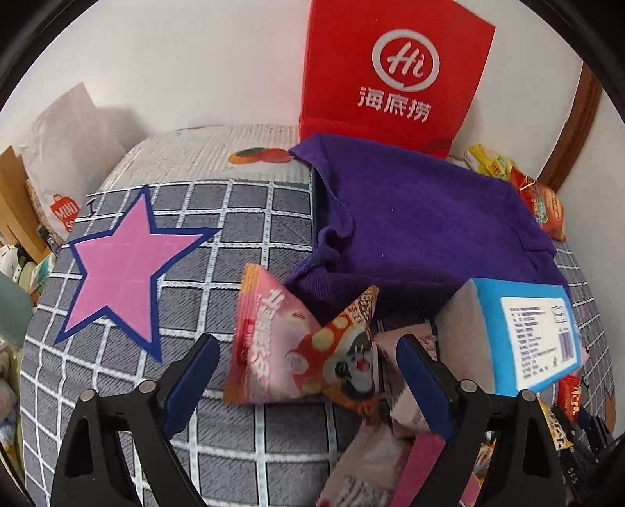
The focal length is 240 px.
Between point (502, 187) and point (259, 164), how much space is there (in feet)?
1.209

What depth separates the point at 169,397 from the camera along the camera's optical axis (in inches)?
2.40

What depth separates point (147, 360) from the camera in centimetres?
13.0

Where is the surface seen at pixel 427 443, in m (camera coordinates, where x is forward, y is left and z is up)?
(0.091, -0.064, -0.092)

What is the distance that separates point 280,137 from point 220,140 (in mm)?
90

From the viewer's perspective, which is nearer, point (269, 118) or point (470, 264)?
point (470, 264)

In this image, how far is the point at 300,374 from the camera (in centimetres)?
10.0

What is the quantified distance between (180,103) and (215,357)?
41.6 centimetres

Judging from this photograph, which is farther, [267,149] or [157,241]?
[267,149]

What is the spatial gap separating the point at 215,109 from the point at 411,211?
347 mm

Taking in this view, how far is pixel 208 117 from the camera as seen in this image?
1.068ft

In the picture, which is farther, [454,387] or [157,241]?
[157,241]

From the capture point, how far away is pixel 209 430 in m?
0.112

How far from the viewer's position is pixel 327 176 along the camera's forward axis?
0.208 metres

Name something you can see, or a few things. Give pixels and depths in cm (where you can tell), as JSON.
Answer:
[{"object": "pink triangular packet", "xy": [272, 346], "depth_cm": 10.4}, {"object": "checked cloth", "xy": [239, 264]}]

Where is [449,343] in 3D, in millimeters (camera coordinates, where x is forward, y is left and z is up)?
(144, -101, -52)

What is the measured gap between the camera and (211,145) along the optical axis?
0.292 m

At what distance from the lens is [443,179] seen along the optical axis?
0.892 ft
